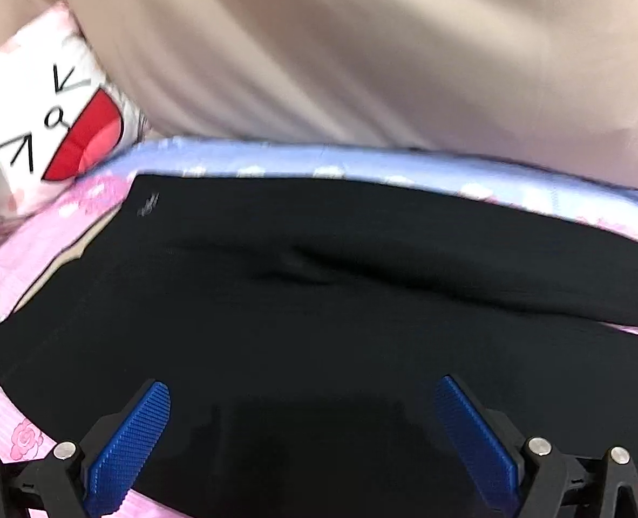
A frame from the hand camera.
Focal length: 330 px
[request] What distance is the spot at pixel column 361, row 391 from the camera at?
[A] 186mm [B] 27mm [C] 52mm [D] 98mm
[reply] A
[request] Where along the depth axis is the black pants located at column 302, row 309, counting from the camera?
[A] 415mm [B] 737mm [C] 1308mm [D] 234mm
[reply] D
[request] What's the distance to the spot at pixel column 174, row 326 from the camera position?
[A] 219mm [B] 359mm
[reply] A
